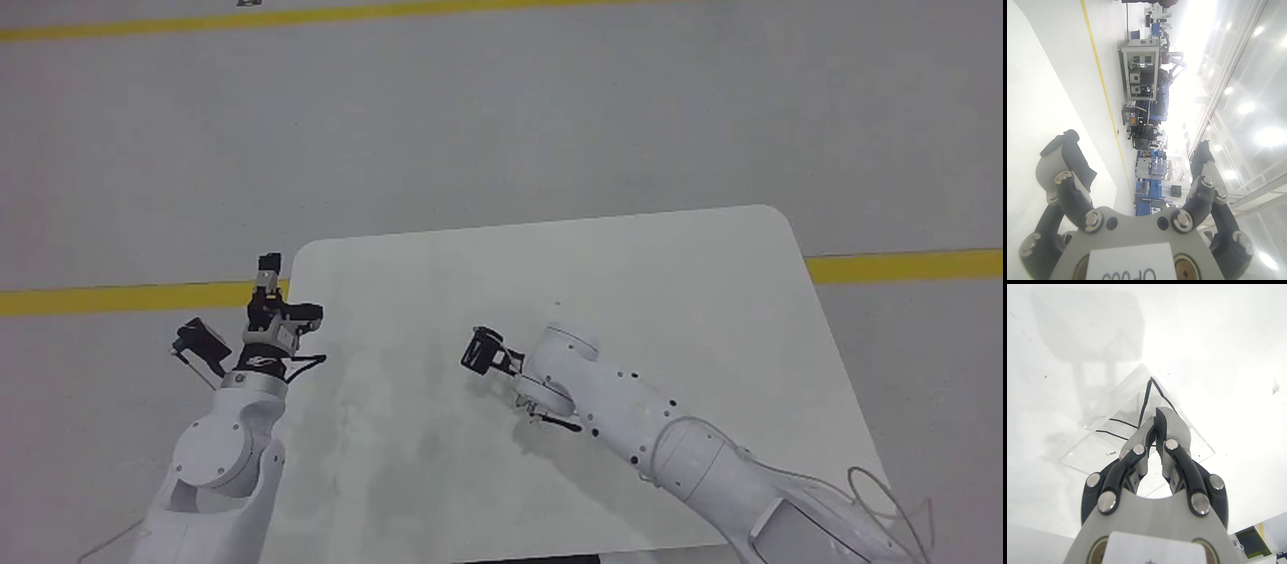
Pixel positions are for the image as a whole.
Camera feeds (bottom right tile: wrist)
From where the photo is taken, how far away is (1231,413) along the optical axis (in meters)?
0.143

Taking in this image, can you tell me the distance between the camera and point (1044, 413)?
4.64 inches

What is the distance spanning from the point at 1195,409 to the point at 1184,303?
9.3 centimetres

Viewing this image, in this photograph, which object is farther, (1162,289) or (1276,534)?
(1276,534)

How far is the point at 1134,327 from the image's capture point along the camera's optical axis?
0.288 ft

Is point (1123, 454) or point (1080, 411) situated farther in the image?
point (1080, 411)

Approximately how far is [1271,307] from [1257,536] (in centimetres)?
243.1

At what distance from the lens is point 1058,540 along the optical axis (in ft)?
0.869

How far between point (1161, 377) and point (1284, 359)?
0.430 ft

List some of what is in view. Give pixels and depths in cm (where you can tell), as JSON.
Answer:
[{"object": "white table", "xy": [1229, 348], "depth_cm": 10.2}, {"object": "shallow clear plastic tray", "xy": [1098, 442]}]

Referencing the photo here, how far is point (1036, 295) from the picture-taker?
7.5cm

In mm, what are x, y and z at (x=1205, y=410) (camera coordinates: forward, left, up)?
(136, -68, 16)

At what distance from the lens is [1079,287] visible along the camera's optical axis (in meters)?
0.074

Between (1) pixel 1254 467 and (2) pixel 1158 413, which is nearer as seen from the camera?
(2) pixel 1158 413

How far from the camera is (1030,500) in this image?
0.601ft

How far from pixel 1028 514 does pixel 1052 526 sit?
1.98 inches

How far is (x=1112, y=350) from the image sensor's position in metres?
0.095

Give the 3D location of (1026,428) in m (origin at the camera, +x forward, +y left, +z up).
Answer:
(0.124, 0.112, -0.003)
